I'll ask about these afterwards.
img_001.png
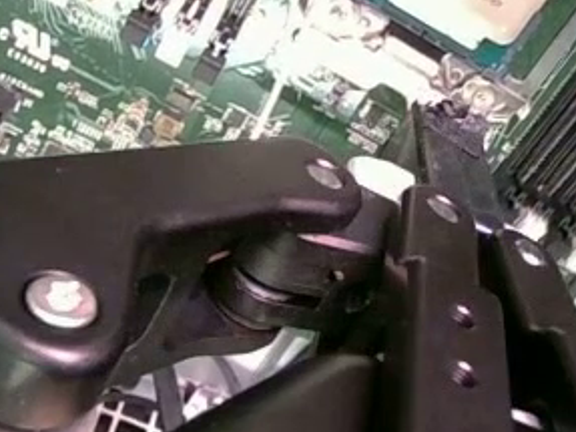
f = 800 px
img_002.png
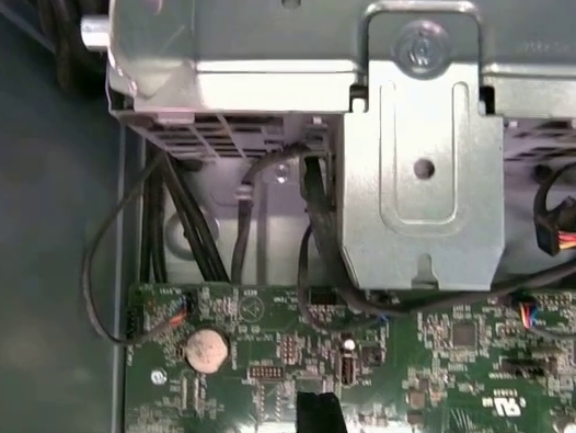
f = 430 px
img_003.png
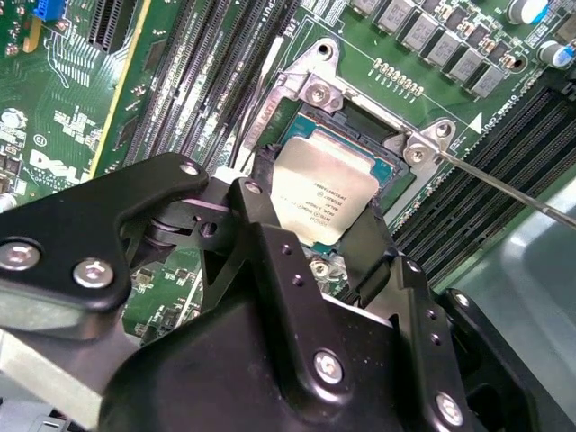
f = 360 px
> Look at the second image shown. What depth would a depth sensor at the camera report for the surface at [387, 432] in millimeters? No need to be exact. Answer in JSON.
{"answer_mm": 206}
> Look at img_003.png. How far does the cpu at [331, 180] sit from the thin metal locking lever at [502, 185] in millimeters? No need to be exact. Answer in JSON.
{"answer_mm": 59}
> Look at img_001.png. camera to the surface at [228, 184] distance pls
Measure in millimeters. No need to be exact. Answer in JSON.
{"answer_mm": 104}
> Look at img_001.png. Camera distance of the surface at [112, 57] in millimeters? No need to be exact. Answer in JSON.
{"answer_mm": 232}
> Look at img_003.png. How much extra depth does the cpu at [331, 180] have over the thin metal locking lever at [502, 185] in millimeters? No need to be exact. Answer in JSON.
{"answer_mm": 31}
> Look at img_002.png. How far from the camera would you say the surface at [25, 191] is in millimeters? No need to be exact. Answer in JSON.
{"answer_mm": 133}
